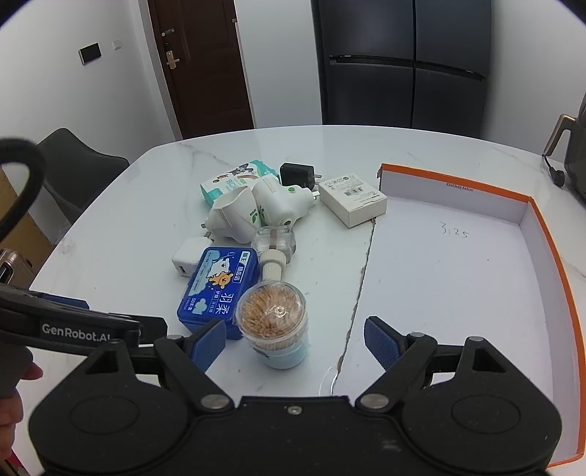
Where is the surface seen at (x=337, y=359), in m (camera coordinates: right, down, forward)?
(0.034, 0.082, 0.207)

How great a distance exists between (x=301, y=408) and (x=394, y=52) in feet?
4.348

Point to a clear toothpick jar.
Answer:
[272,322]

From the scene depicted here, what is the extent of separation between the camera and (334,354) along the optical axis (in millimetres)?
211

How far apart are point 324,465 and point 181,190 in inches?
17.92

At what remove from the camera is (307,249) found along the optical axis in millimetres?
296

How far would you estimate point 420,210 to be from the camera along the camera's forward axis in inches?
12.54

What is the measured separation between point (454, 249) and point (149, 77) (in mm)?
2425

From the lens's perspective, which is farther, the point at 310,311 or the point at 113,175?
the point at 113,175

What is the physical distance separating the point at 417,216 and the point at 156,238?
34.1cm

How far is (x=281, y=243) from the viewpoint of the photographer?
0.276 metres

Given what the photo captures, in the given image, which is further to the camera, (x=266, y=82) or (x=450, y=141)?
(x=266, y=82)

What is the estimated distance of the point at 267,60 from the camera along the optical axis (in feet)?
3.224

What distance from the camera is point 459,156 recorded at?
42.5 centimetres

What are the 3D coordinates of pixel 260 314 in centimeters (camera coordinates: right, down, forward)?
(-2.2, 3.7, 17.3)

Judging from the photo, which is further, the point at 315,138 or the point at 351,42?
the point at 351,42

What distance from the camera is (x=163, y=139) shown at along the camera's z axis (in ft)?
6.740

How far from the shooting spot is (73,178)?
930 mm

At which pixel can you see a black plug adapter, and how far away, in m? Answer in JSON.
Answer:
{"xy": [296, 174], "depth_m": 0.356}
